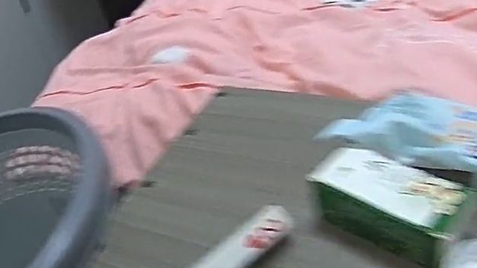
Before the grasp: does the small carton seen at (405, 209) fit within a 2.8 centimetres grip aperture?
No
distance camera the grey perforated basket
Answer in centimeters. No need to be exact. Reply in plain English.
The camera is 42 centimetres from the grey perforated basket.
